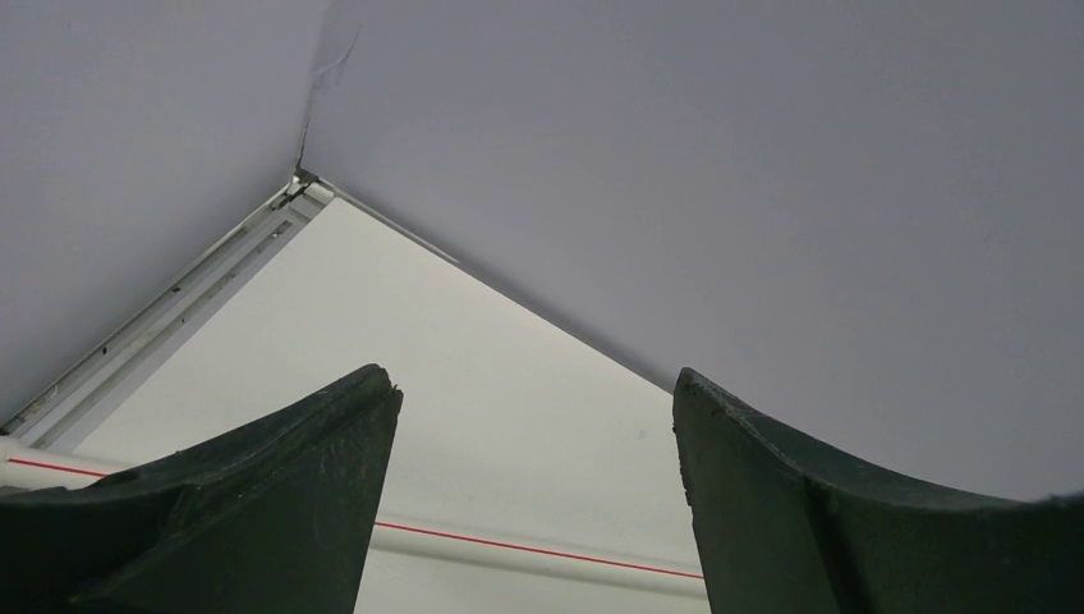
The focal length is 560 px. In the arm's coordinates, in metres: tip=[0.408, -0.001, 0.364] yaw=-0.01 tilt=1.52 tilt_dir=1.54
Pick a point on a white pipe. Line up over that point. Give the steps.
White pipe: pixel (35, 470)
Going straight down, the gripper lands at: (340, 590)
Error right in the picture ≈ -0.213 m
Error up in the picture ≈ 0.052 m
Picture right, in the arm's axes = (cos(yaw), sin(yaw)) = (cos(-0.01), sin(-0.01)) = (1.000, -0.010)
Picture up, in the arm's axes = (-sin(yaw), cos(yaw)) = (0.010, 1.000)
Move = error right × picture right + error up × picture up = -0.213 × (1.000, -0.010) + 0.052 × (0.010, 1.000) = (-0.212, 0.054) m
Goal = tip + move = (0.408, -0.001) + (-0.212, 0.054) = (0.196, 0.053) m
Distance to move = √((-0.212)² + 0.054²) = 0.219 m
Lined up already (within 0.02 m)? 0.219 ≥ 0.02, so no
